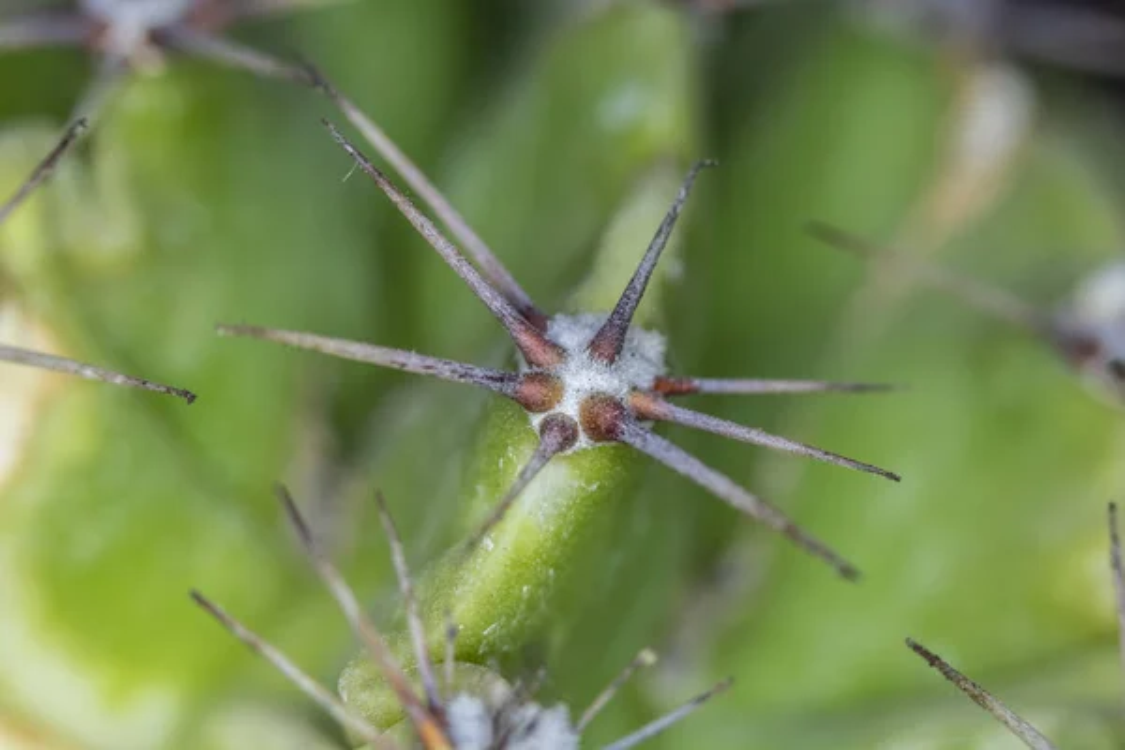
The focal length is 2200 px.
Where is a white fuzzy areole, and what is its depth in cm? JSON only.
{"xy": [595, 372], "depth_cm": 7.5}
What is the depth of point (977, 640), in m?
0.096
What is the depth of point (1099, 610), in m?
0.095
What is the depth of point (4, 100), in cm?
9.9
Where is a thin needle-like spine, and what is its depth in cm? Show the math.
Pixel: (385, 359)
Edge pixels: (216, 329), (516, 381)
Size in pixels = sqrt((516 - 216)**2 + (381 - 329)**2) = 304 px
Real size ~ 1.0 cm
Distance = focal length * real size / size in pixels = 2200 * 1.0 / 304 = 7.2 cm
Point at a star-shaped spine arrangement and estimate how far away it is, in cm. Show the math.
Pixel: (574, 357)
Edge pixels: (310, 75), (855, 570)
Size in pixels = sqrt((855 - 310)**2 + (570 - 75)**2) = 736 px
Real size ~ 2.5 cm
Distance = focal length * real size / size in pixels = 2200 * 2.5 / 736 = 7.5 cm
